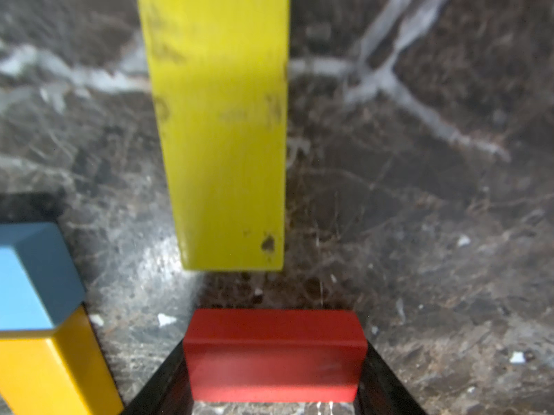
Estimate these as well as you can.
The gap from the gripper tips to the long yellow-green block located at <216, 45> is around 9.6 centimeters.
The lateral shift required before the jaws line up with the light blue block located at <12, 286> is 7.5 centimeters left.
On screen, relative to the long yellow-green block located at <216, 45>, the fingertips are lower.
